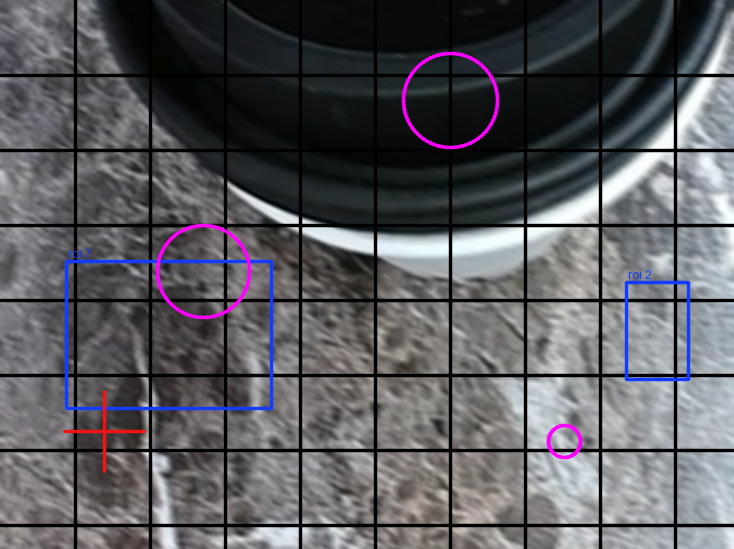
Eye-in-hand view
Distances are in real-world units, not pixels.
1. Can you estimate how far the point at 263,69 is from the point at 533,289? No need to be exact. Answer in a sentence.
A straight line from the point at 533,289 to the point at 263,69 would be 14 cm long.
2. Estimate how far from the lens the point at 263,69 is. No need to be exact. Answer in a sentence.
Looking through the camera, the point at 263,69 is about 8 cm away.
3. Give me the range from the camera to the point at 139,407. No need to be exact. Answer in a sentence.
As far as I can tell, the point at 139,407 is 22 cm from the camera.
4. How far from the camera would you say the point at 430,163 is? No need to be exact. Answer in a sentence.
Looking through the camera, the point at 430,163 is about 9 cm away.
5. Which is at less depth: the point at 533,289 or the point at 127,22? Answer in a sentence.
Of the point at 533,289 and the point at 127,22, the one in front from the camera's view is the point at 127,22.
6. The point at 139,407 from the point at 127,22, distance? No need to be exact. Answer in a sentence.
The straight-line distance between the point at 139,407 and the point at 127,22 is 15 cm.
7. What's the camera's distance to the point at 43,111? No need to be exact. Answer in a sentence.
From the lens, the point at 43,111 is about 24 cm away.
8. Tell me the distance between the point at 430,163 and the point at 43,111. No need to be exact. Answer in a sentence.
The distance from the point at 430,163 to the point at 43,111 is 19 cm.
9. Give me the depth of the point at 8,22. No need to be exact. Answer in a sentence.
The distance between the lens and the point at 8,22 is 25 cm.
